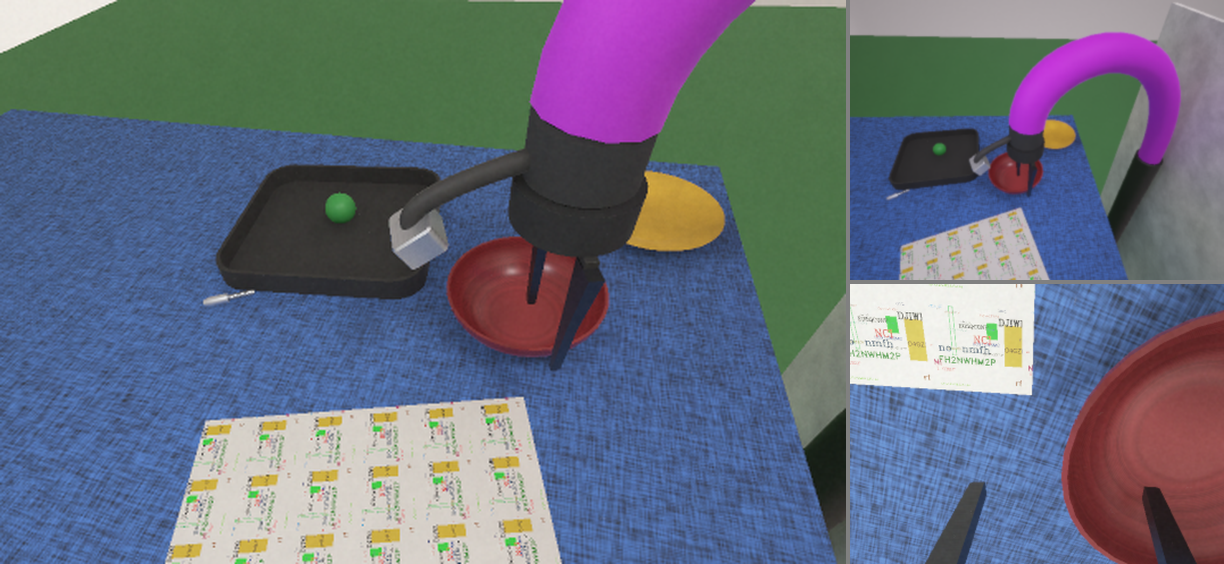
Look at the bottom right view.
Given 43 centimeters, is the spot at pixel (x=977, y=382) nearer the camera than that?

yes

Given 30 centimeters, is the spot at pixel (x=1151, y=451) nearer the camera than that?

yes

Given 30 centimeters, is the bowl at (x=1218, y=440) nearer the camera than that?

yes

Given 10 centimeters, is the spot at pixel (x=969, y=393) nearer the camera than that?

no

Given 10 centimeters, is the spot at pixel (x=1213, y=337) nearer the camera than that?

no

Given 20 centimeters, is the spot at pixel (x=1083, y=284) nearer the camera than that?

yes

